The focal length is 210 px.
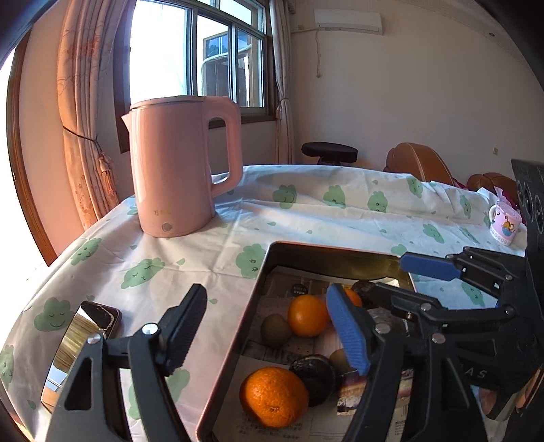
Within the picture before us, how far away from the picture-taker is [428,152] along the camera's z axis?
1.157 meters

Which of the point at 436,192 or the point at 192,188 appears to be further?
the point at 436,192

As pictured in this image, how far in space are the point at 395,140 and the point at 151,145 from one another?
2559 mm

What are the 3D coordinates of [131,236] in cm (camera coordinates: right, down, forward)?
(-23.6, 2.3, 29.3)

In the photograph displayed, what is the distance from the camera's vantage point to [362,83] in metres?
1.870

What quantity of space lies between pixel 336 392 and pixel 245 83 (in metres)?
2.239

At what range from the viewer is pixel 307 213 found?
35.6 cm

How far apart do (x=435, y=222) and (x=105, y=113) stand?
1.196 metres

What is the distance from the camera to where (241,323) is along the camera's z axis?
0.131 metres

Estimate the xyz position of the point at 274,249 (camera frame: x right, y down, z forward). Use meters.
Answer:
(0.002, 0.030, 0.219)

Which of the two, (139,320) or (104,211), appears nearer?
(139,320)

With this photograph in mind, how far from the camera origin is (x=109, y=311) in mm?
160

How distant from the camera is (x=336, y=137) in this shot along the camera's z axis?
91.17 inches

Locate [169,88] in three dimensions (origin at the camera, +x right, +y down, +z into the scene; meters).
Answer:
(-0.633, -0.847, 1.001)

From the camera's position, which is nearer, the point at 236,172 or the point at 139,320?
the point at 139,320

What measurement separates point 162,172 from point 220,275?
0.167 meters

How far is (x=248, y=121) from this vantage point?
1.717m

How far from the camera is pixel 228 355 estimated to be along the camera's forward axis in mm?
108

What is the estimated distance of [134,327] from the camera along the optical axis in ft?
0.521

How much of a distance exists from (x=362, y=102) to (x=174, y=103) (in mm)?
2456

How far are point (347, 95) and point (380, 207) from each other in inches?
90.17

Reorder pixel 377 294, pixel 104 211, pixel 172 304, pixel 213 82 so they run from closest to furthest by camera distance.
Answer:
pixel 377 294, pixel 172 304, pixel 104 211, pixel 213 82

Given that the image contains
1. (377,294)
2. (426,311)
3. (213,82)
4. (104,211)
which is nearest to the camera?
(426,311)
